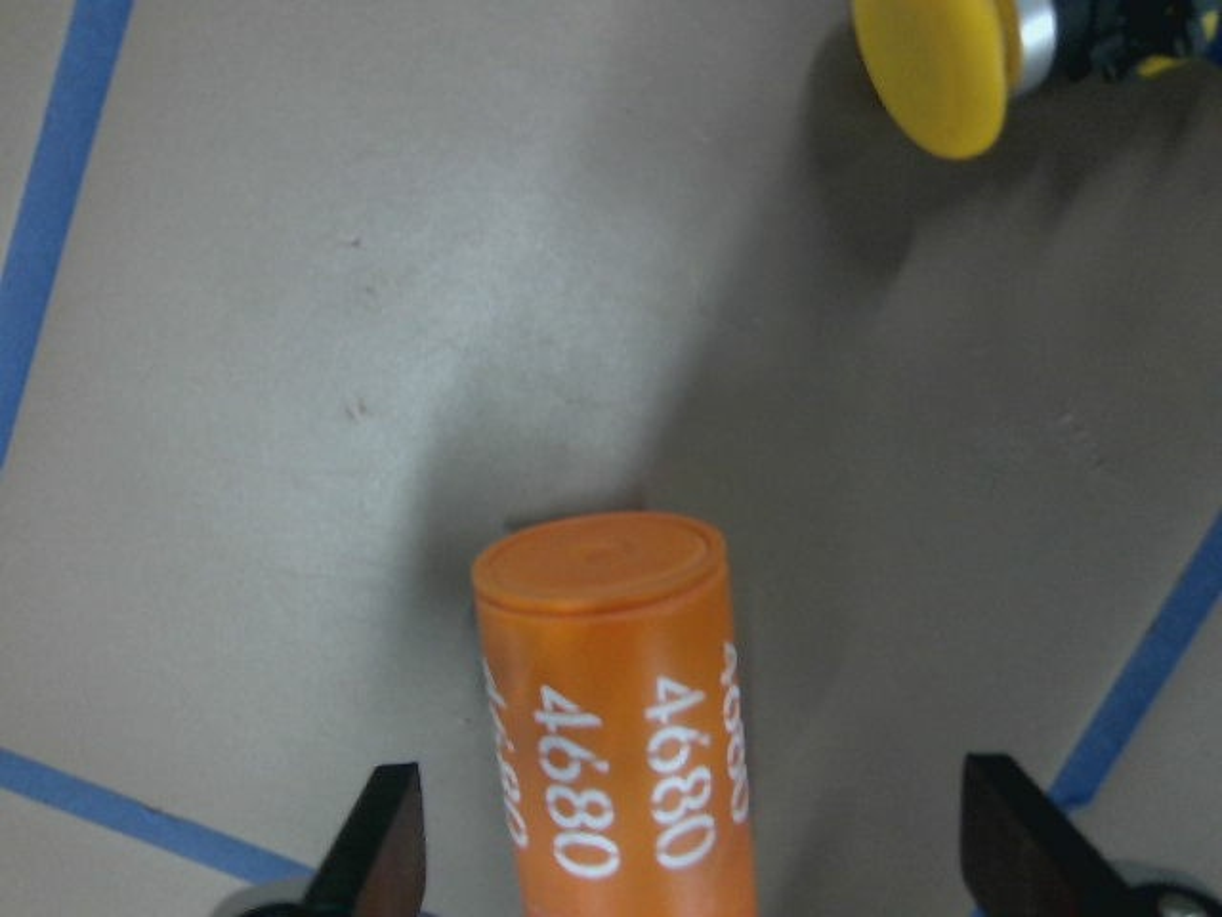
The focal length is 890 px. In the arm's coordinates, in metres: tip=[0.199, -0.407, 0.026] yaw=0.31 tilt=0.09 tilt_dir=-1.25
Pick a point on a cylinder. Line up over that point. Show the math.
Cylinder: pixel (604, 610)
Where the gripper would land: (684, 779)
Offset right in the picture ~ -0.013 m
Offset up in the picture ~ 0.036 m
Picture right, in the arm's axes = (cos(yaw), sin(yaw)) = (cos(0.31), sin(0.31)) = (0.952, 0.305)
Picture up, in the arm's axes = (-sin(yaw), cos(yaw)) = (-0.305, 0.952)
Move = offset right * picture right + offset up * picture up = -0.013 * (0.952, 0.305) + 0.036 * (-0.305, 0.952) = (-0.023, 0.030) m
New position = tip + move = (0.199, -0.407) + (-0.023, 0.030) = (0.176, -0.377) m
Length of the move = sqrt((-0.023)**2 + 0.030**2) = 0.038 m
Already lined up (within 0.02 m)? 0.038 >= 0.02, so no
